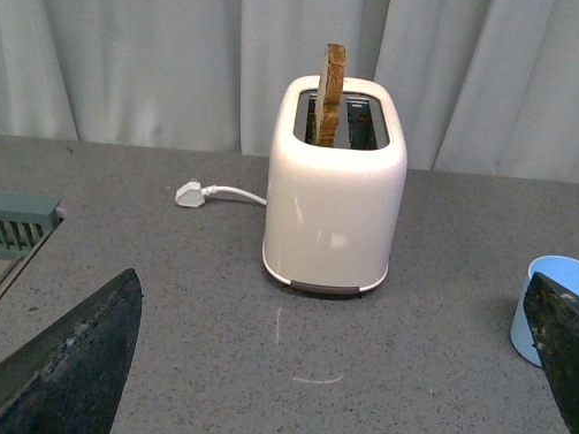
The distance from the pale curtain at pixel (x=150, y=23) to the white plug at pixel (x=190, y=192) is 24.9 cm.
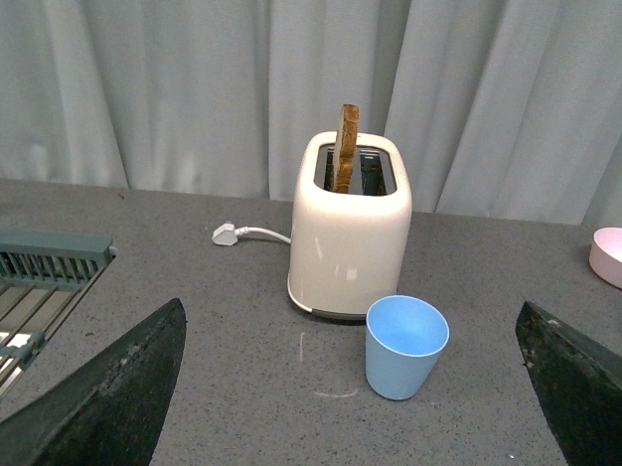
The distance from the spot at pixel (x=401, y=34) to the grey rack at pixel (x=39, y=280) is 65.2 cm.
